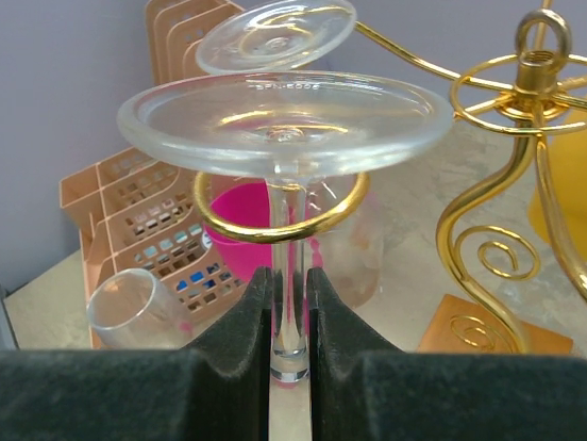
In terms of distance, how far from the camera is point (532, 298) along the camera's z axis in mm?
433

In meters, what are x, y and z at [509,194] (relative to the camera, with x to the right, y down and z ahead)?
(0.283, -0.034, 0.542)

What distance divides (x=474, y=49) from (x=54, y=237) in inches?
28.88

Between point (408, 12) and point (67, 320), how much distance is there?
0.693 metres

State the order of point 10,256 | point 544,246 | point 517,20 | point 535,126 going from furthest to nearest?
1. point 10,256
2. point 517,20
3. point 544,246
4. point 535,126

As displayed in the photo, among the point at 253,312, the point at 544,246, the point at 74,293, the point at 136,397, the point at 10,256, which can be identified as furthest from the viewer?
the point at 10,256

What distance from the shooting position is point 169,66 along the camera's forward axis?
48.8 cm

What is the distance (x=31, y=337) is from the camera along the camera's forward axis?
1.848ft

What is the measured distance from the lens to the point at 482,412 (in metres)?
0.031

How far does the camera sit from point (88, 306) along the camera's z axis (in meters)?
0.324

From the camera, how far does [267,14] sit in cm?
18.3

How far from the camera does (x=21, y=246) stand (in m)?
0.672

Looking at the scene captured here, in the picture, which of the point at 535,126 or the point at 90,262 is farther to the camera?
the point at 90,262

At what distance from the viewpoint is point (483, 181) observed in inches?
7.55

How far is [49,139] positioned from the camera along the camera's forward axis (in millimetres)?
633

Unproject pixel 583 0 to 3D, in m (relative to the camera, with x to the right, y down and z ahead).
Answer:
(0.336, -0.255, 0.484)

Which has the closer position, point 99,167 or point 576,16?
point 576,16

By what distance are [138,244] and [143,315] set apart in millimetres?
217

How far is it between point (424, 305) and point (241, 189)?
0.236 metres

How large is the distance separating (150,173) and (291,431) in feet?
1.396

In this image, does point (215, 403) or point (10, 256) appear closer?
point (215, 403)

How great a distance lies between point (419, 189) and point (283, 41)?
17.79 inches

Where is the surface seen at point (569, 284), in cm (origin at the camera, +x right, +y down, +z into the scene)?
(29.2, 6.8, 43.4)
